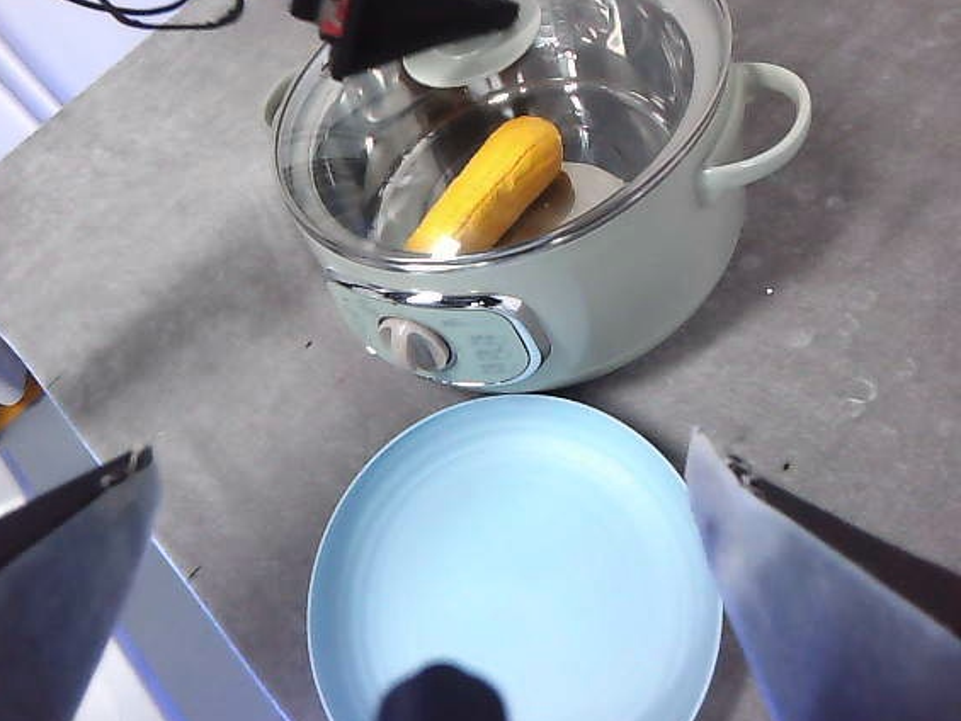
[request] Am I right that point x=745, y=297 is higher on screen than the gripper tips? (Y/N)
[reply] Y
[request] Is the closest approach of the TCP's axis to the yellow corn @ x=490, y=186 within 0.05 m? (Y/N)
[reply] Y
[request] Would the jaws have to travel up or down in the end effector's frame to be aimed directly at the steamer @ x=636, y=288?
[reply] down
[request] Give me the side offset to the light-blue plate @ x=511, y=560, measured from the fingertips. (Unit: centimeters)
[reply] 4.2 cm right
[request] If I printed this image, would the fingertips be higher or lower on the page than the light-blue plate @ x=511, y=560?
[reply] higher
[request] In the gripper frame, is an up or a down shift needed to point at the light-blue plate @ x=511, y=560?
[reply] down
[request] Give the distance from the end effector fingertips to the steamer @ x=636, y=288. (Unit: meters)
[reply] ~0.255 m
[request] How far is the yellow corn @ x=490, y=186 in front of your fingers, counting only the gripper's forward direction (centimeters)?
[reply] ~31.2 cm
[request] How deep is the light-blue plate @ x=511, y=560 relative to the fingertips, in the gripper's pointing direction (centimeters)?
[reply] ~20.6 cm
